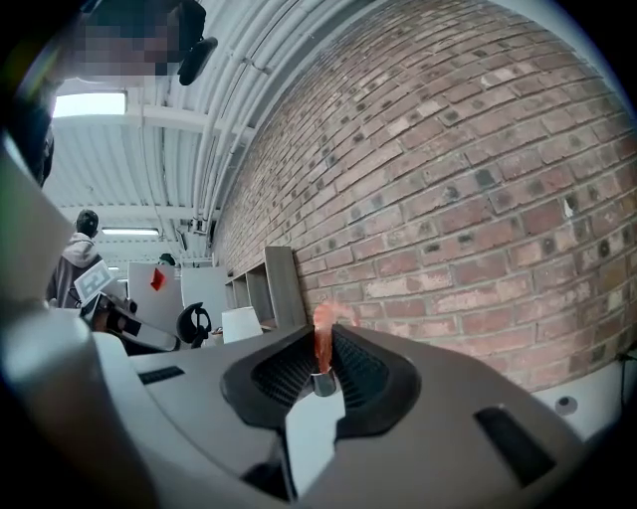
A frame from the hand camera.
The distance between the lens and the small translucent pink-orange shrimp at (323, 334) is 10 cm.
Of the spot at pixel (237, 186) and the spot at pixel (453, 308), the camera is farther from the spot at pixel (237, 186).
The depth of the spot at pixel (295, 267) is 65 cm.
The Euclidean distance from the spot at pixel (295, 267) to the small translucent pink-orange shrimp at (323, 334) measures 56 cm.
